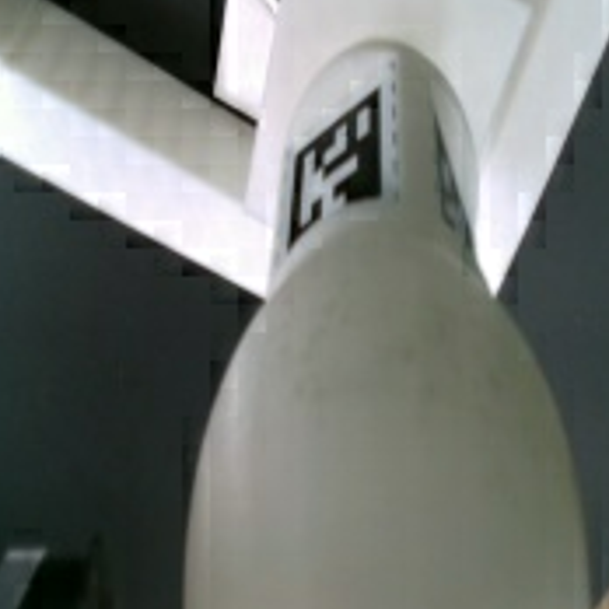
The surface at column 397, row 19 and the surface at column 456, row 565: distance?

8.7 centimeters

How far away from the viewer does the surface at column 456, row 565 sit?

6.4 centimeters

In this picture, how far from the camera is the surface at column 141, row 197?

19.1 centimeters

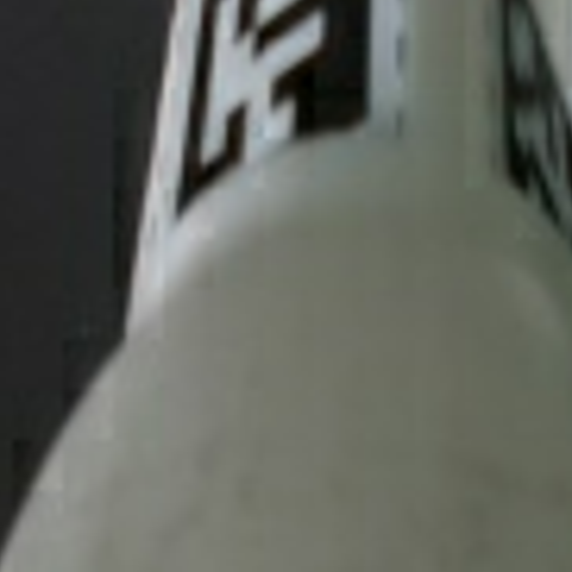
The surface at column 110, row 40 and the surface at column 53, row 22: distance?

1.4 centimeters

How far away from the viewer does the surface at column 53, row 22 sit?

24.2 centimeters

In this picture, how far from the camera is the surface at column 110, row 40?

24.4 centimeters

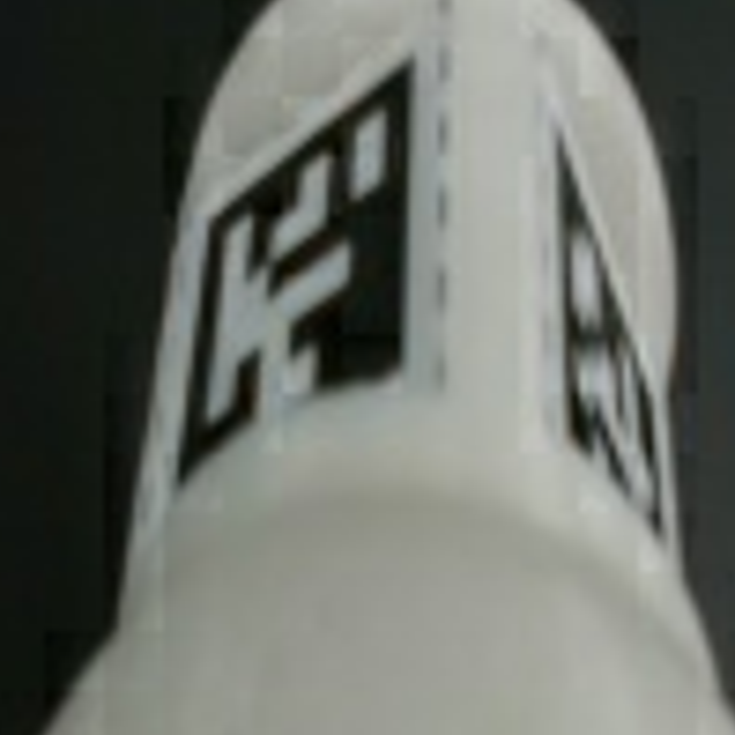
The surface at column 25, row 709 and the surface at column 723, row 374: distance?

12.1 centimeters

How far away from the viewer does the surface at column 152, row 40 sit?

19.7 centimeters

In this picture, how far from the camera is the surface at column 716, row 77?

22.0 centimeters

